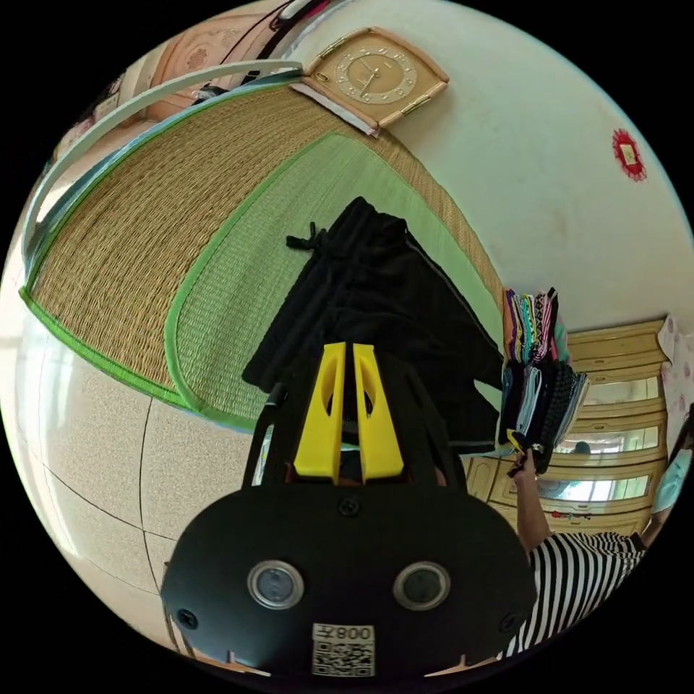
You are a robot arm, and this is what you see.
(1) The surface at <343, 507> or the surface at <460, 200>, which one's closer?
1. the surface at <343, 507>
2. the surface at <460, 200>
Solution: 1.
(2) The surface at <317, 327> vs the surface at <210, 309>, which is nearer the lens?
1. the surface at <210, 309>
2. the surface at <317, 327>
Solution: 1.
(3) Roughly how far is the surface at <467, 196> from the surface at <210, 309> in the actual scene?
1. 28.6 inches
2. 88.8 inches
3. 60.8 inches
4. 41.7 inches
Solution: 4.
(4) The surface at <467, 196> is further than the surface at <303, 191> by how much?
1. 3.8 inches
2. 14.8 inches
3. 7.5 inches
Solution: 2.
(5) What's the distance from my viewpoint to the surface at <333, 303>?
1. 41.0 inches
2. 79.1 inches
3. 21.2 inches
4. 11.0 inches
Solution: 4.
